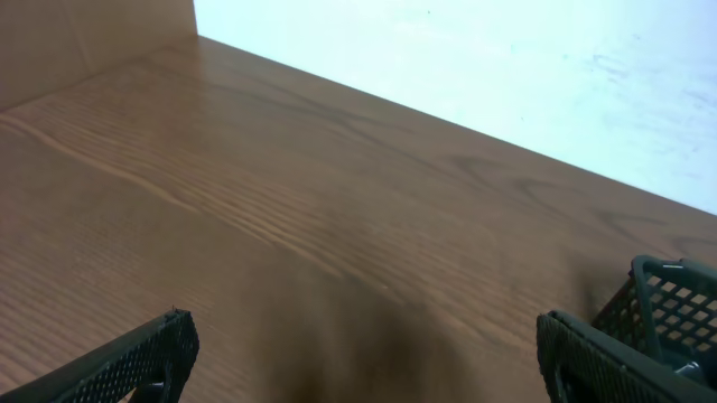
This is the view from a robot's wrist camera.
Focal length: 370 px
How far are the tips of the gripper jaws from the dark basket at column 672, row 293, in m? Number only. 0.342
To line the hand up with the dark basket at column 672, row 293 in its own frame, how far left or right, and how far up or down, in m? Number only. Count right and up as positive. (0.265, -0.133)
